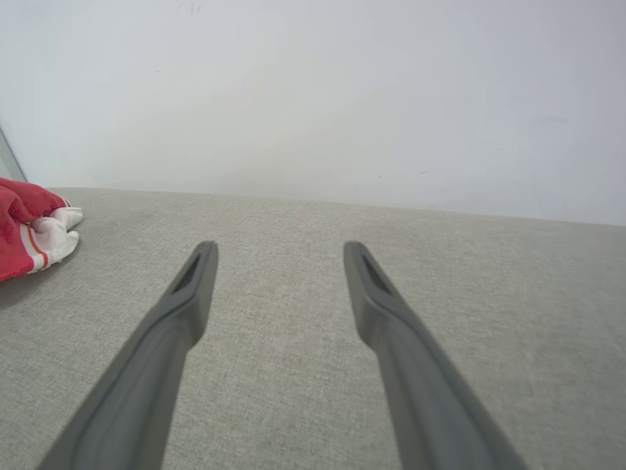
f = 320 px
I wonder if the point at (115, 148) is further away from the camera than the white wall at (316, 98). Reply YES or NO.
YES

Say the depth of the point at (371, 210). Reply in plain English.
393 millimeters, roughly.

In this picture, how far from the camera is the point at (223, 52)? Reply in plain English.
I'd say 522 millimeters.

